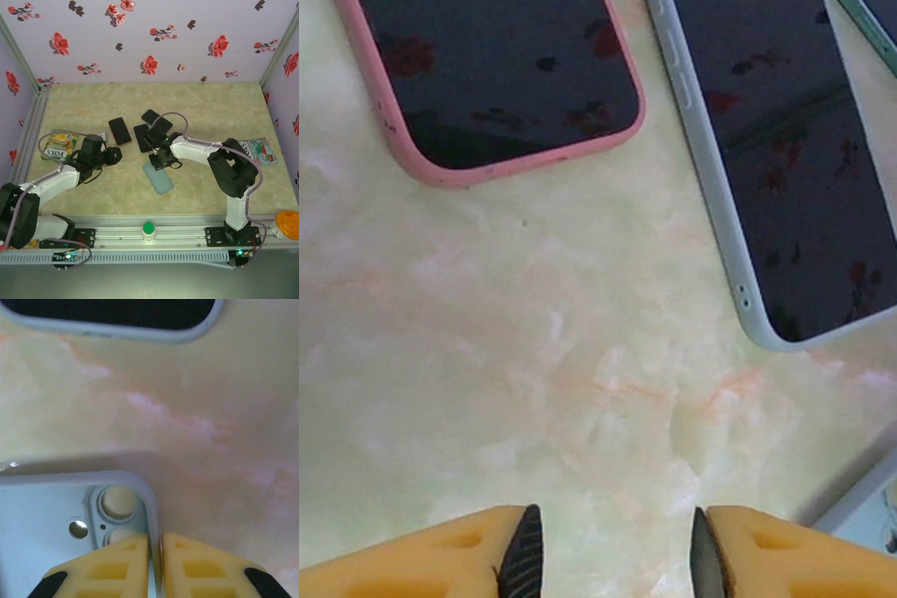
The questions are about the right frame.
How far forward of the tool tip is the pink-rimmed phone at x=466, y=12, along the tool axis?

Looks like 11.5 cm.

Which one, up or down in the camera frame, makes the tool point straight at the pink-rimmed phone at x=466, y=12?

I'd say up.

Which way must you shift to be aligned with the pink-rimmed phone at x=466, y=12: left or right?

Should be left.

